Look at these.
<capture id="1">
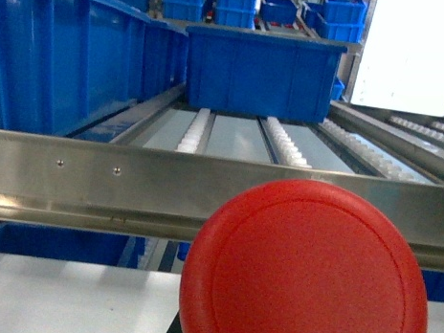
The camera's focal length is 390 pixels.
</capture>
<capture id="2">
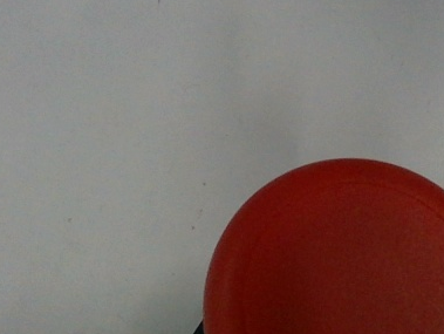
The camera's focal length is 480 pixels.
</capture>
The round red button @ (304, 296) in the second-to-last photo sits 6.0 cm from the camera.
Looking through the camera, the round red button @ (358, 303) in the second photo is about 6.0 cm away.
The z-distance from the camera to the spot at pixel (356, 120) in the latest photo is 15.2 cm.
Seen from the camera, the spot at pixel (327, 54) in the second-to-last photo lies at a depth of 84.3 cm.
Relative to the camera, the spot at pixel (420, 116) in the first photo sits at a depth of 131.6 cm.
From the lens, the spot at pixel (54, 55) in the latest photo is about 17.6 cm away.
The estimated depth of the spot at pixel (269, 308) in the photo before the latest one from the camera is 5.9 cm.
